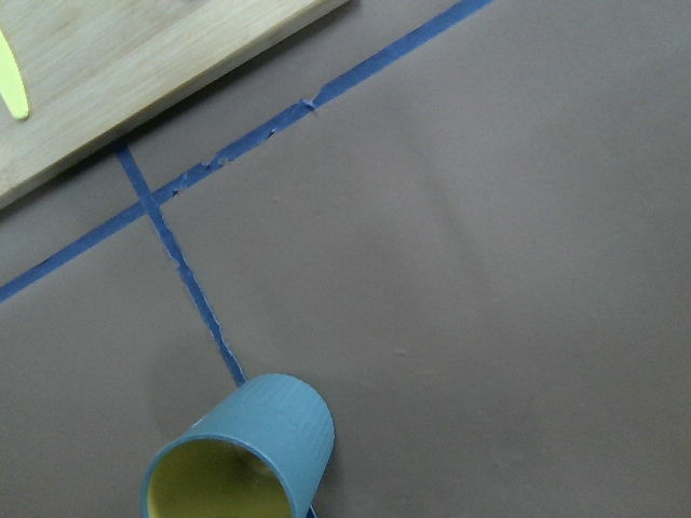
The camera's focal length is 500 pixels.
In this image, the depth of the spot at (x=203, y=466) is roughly 301 millimeters.
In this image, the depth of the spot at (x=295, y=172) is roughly 318 millimeters.
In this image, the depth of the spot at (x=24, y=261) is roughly 362 millimeters.
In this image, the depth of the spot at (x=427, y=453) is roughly 321 millimeters.
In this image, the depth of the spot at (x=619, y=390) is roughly 296 millimeters.
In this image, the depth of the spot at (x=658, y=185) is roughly 281 millimeters.
